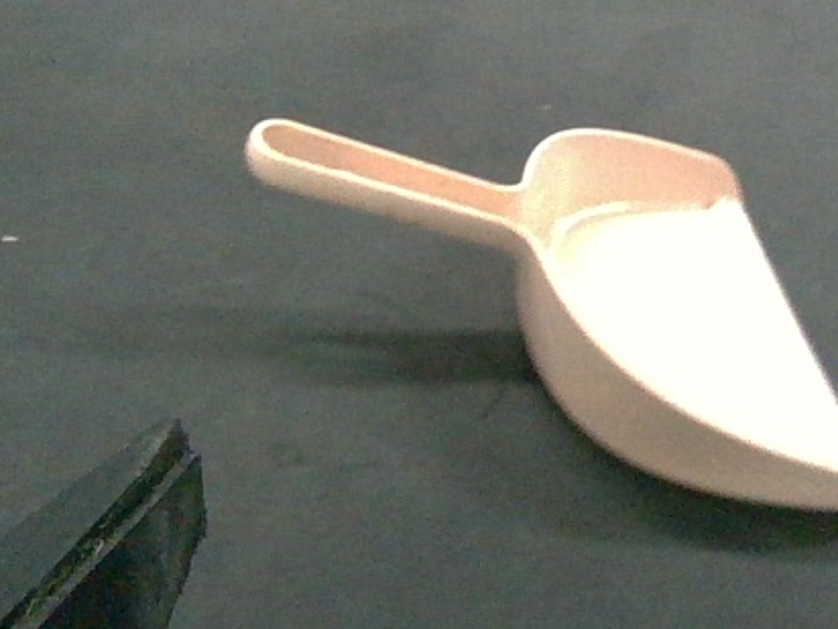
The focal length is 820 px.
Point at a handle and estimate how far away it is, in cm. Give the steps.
Position in the image: (291, 157)
Edge pixels: (246, 142), (515, 224)
Size in pixels = sqrt((515 - 246)^2 + (224 - 142)^2) = 281 px
Physical size: about 11.6 cm
Depth = focal length * physical size / size in pixels = 820 * 11.6 / 281 = 33.9 cm
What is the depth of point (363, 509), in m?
0.318
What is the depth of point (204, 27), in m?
0.626
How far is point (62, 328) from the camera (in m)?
0.367
